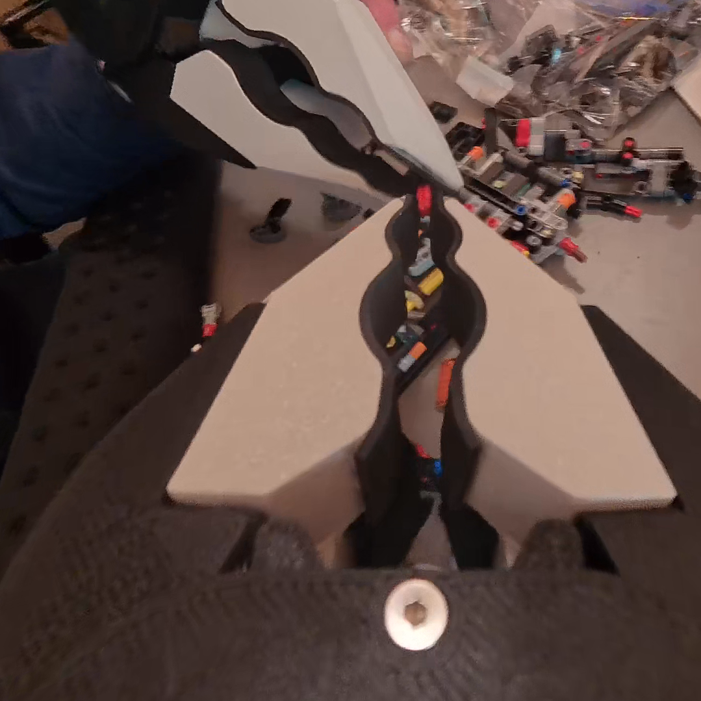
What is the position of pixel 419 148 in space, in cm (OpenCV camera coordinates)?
(2.2, -6.3, 14.9)

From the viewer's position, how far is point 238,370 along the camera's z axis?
86 millimetres

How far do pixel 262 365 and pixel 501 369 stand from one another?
0.037 meters

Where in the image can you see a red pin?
[423,199]

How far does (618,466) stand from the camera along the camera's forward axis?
0.220ft

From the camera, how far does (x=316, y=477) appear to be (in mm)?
71

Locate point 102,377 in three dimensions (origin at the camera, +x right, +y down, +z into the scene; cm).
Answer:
(-12.8, 0.8, 31.0)

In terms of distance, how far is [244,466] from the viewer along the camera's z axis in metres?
0.073

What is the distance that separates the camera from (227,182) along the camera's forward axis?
0.397 m

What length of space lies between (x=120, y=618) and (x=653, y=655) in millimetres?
51

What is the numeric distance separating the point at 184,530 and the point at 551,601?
0.041m

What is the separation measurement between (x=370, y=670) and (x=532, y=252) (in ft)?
0.790

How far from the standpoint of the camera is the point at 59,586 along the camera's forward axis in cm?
6.5

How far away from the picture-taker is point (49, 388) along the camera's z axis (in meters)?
0.320

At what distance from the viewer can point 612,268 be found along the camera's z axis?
0.261 m
